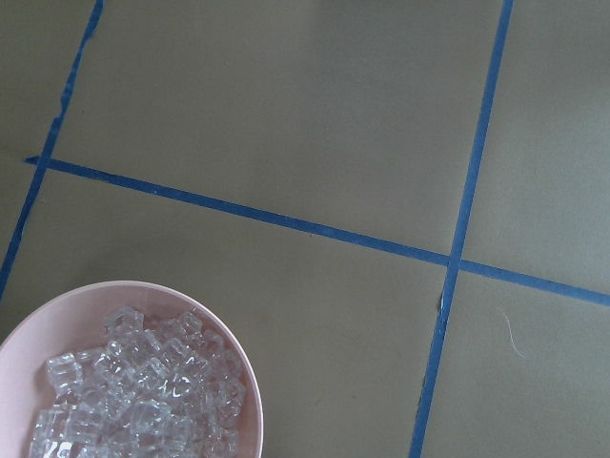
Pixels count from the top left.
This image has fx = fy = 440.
Measured from the camera, the ice @ column 144, row 395 is 35.1 cm away.
Given the point at column 440, row 369 and the point at column 150, row 292, the farther one from the lens is the point at column 440, row 369.
The direct distance between the point at column 264, row 179 and the ice @ column 144, row 395 works out to 21.2 cm.
From the viewpoint of this photo, the point at column 264, row 179 is 42.1 cm away.
As the crow flies, the point at column 150, row 292 to the point at column 440, row 369 is 25.8 cm.
The z-distance from the camera to the point at column 280, row 296 is 40.5 cm.
Relative to the camera, the point at column 294, row 429 sits at a depth of 38.8 cm.
